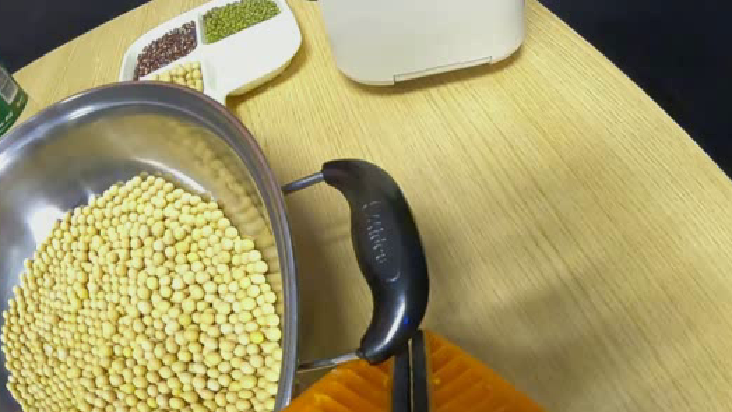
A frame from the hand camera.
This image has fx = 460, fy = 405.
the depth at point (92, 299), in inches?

8.5

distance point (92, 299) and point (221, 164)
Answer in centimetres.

12.0

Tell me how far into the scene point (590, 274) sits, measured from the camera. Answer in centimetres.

16.7

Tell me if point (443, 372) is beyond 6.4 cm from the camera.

yes

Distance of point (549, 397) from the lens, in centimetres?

14.5

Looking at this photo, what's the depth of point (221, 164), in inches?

8.4

